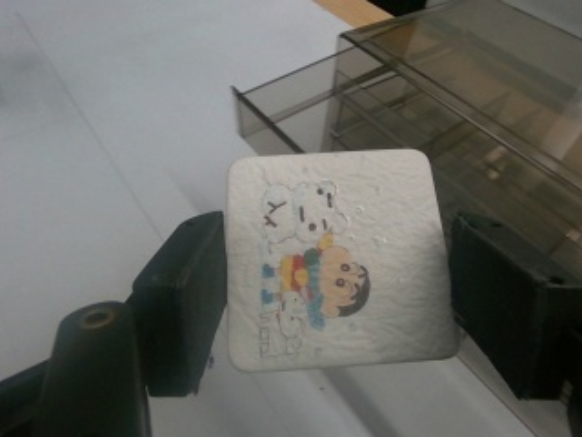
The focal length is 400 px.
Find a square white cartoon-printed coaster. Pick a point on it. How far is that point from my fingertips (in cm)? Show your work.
Where the fingertips would meet: pixel (334, 240), depth ≈ 11.2 cm
Square white cartoon-printed coaster: pixel (339, 286), depth ≈ 8.6 cm
Forward = object depth - fingertip depth = 8.6 - 11.2 = -2.6 cm
Right of the fingertips ≈ -0.1 cm
Down from the fingertips ≈ 0.8 cm
Distance = sqrt(forward^2 + right^2 + down^2) = sqrt((-2.6)^2 + (-0.1)^2 + 0.8^2) = 2.7 cm
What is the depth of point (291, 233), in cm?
9.0
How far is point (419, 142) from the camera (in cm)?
21.2
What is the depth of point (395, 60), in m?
0.208
